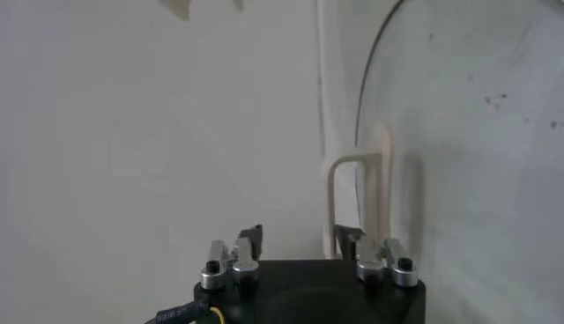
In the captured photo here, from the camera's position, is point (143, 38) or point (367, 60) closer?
point (367, 60)

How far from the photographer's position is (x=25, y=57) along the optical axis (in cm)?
55.1

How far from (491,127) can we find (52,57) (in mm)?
711

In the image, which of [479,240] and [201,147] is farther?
[201,147]

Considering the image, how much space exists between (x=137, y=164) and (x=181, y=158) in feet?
0.302

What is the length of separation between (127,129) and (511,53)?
618 mm

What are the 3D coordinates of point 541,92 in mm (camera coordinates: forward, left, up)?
(114, -102, 29)

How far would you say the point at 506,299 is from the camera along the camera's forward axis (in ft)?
0.461

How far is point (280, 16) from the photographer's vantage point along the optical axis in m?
0.552

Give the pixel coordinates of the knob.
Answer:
(333, 198)

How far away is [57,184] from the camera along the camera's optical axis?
23.52 inches

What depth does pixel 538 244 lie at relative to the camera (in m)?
0.121

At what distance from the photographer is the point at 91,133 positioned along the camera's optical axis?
580 mm

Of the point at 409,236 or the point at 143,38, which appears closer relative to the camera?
the point at 409,236

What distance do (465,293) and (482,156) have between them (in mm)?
84

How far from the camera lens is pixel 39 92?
1.847 ft

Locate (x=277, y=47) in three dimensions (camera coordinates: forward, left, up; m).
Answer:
(0.563, 0.015, 0.227)

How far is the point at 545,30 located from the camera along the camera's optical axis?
11.1 cm
